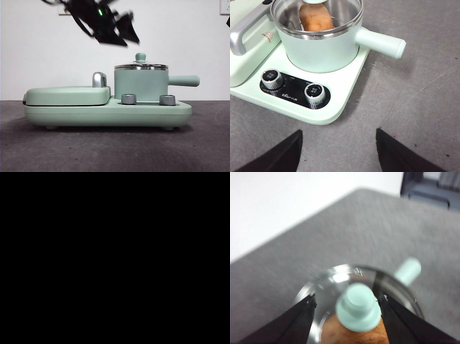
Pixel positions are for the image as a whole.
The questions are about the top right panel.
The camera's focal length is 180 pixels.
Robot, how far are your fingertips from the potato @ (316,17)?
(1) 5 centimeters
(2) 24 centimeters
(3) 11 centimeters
(2) 24 centimeters
